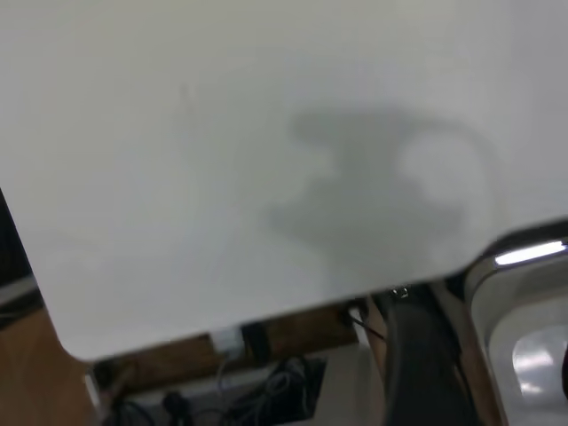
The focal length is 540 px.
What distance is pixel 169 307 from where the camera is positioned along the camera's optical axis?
0.544 m

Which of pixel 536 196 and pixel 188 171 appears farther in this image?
pixel 188 171

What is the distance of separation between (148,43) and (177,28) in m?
0.030

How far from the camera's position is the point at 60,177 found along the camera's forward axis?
54.2 centimetres

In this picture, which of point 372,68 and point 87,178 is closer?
point 372,68

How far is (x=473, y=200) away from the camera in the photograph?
0.472 metres

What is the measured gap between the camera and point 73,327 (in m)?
0.569

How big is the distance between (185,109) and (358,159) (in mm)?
166

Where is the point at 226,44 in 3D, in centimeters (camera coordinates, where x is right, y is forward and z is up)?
(-5.7, 49.0, 15.7)

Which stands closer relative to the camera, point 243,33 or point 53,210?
point 243,33

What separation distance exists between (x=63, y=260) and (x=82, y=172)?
0.308 ft

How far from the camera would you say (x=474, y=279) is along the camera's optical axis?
18.78 inches

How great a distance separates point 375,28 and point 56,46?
29.9 cm

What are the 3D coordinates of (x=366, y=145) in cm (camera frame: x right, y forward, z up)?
(6.8, 48.1, 6.6)

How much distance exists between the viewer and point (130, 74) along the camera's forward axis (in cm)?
51.1

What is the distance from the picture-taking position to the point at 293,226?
0.506 meters

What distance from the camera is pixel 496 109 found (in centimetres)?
45.7

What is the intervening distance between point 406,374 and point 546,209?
16.27 inches

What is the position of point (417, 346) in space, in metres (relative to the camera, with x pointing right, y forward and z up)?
(0.024, 0.103, -0.024)

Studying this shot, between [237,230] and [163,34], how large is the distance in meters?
0.192

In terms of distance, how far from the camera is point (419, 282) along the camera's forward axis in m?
0.494
